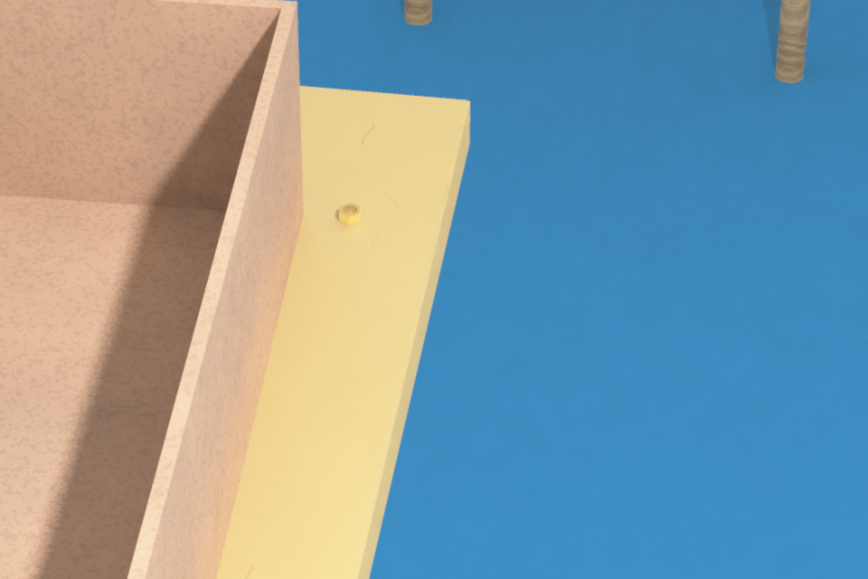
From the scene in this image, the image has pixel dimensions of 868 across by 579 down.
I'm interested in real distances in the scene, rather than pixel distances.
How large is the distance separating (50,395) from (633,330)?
1.444 meters

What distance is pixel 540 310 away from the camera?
2798 millimetres

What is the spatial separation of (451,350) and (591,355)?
12.3 centimetres

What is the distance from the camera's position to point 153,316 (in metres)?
1.418

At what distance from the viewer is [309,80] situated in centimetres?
307.7

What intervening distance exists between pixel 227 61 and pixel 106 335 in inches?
5.39

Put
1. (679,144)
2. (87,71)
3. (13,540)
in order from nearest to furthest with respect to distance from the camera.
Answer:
1. (13,540)
2. (87,71)
3. (679,144)

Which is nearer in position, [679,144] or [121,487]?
[121,487]

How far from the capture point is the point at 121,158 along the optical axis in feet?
4.814

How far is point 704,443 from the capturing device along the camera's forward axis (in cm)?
265.9

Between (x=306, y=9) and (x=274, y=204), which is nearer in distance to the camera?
(x=274, y=204)

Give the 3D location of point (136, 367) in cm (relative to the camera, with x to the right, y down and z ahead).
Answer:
(-13.2, 3.5, 139.0)

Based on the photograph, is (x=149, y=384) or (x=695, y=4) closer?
(x=149, y=384)

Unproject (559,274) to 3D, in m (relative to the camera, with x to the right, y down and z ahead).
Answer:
(0.114, -0.014, 2.839)

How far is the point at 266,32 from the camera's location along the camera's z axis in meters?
1.413

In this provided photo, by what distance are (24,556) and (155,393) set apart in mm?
114

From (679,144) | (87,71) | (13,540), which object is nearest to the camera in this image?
(13,540)

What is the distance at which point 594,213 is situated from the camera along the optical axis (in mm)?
2910

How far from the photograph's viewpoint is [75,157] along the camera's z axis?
4.823 feet

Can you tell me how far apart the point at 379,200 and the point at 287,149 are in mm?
93

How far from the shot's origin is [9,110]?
57.37 inches

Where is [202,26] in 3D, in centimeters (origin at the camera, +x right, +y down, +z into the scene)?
(-10.5, -11.9, 141.5)

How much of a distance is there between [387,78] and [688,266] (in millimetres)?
408
